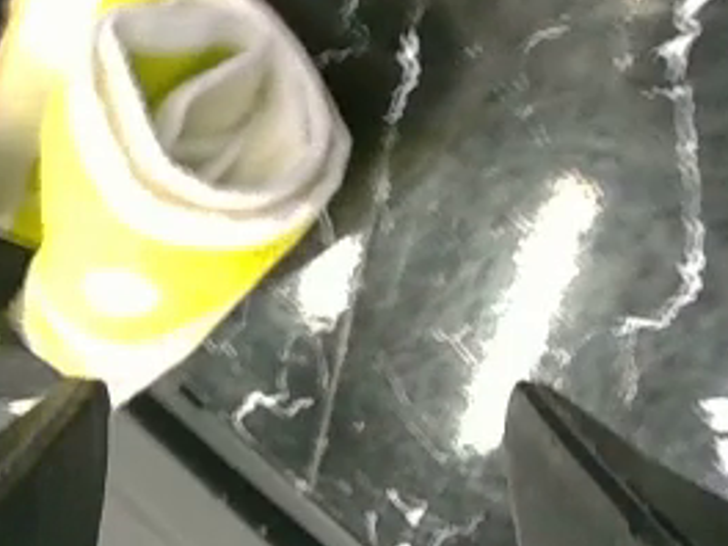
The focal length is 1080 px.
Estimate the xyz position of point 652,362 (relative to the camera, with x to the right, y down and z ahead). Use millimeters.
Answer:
(49, 15, 188)

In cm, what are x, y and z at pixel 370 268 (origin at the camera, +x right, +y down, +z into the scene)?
(0.1, -0.1, 22.8)

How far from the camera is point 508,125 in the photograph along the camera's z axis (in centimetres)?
18.1

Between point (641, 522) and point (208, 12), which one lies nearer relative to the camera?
point (641, 522)

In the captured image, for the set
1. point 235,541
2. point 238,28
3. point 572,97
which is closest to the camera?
point 572,97

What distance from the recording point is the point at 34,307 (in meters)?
0.228

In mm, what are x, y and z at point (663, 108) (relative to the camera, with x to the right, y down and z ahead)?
(44, -24, 160)

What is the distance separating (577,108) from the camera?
170mm

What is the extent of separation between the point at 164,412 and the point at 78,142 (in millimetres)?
176

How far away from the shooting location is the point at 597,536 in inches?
4.11

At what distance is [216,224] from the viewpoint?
0.592 feet

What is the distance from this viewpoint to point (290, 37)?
0.624 feet

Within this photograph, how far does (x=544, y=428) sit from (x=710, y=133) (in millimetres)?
56

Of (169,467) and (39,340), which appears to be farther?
(169,467)

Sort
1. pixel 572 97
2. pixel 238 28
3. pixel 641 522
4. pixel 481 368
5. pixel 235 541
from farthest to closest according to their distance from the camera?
pixel 235 541 > pixel 481 368 > pixel 238 28 > pixel 572 97 > pixel 641 522

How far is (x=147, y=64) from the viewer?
7.23 inches

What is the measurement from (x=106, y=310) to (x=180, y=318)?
0.015 m

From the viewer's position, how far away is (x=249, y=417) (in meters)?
0.300

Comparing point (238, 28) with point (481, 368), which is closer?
point (238, 28)

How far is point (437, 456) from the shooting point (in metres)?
0.247

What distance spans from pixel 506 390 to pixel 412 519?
2.57 inches

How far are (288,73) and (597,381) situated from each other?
7.9 cm

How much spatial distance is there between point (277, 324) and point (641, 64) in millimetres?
130
